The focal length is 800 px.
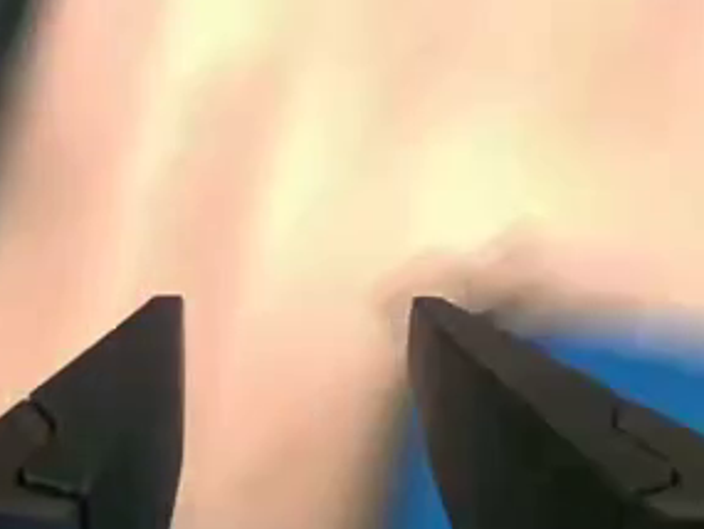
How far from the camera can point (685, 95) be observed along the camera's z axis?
277 millimetres

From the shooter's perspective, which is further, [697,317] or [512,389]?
[697,317]

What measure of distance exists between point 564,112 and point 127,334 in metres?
0.218

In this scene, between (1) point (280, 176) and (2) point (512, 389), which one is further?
(1) point (280, 176)

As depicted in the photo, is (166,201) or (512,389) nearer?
(512,389)

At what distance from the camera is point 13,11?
269 mm

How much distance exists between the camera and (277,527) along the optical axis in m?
0.260

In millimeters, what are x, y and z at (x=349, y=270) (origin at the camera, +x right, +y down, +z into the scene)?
(-2, 2, 270)

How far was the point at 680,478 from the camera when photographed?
0.218 ft

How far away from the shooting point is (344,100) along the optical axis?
0.908 ft

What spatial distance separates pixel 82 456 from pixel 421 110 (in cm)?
22.9

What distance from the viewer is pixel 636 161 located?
274 millimetres

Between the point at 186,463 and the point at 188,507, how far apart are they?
14 millimetres

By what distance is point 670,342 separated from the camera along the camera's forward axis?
26.7 centimetres

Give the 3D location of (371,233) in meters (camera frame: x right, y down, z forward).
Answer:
(0.006, -0.011, 0.271)

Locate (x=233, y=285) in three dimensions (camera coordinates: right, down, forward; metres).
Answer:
(-0.041, 0.007, 0.269)

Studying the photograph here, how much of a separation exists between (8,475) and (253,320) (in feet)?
0.688

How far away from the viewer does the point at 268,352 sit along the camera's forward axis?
267 millimetres

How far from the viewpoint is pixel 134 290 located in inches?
10.60

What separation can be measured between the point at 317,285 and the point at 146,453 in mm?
192

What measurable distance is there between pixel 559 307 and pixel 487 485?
18.8 centimetres
